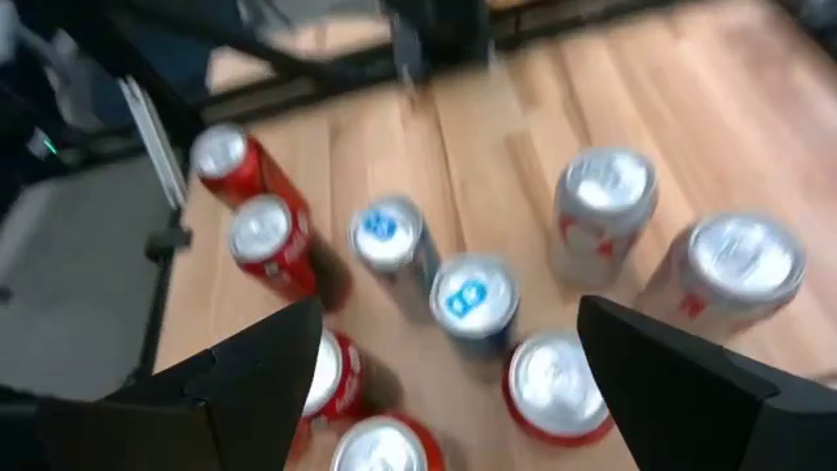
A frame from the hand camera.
Question: Making a two-panel strip of the blue-tabbed can at x=475, y=295 and the red Coca-Cola can at x=280, y=250 arranged as they are in the photo, which panel goes on the left, the blue-tabbed can at x=475, y=295 or the red Coca-Cola can at x=280, y=250? Answer in JSON.
Answer: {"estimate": "the red Coca-Cola can"}

Question: In a mirror-image copy of this picture, where would the blue-tabbed can at x=475, y=295 be relative to the red Coca-Cola can at x=280, y=250: left or right? Answer in JSON.
Answer: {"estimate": "left"}

